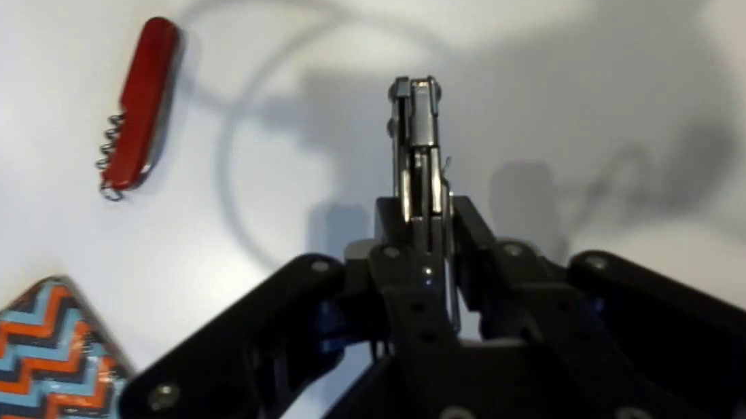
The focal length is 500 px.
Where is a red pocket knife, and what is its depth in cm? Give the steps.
Location: (143, 102)
Edge pixels: (115, 200), (169, 20)
Apparent span = sqrt((169 - 115)^2 + (200 - 20)^2) = 188 px
Physical span: about 9.9 cm
Depth = focal length * physical span / apparent span = 500 * 9.9 / 188 = 26.3 cm
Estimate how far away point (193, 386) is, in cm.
8.4
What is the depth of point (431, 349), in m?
0.09
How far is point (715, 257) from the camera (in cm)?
27.8
